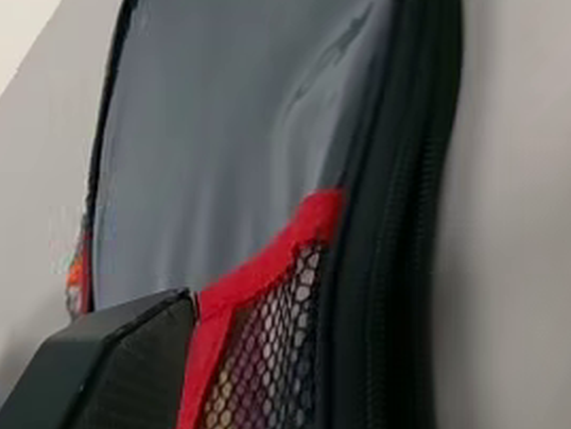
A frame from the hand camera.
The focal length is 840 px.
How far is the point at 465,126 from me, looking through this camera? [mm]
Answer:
Depth: 184 mm.
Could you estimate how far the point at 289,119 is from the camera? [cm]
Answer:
It's 22.8 cm away.
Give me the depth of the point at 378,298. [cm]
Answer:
Around 17.5 cm.
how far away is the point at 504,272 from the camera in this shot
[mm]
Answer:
Looks like 164 mm.
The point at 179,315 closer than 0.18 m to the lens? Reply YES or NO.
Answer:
YES
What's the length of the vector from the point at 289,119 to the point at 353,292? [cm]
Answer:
That's roughly 6.8 cm.
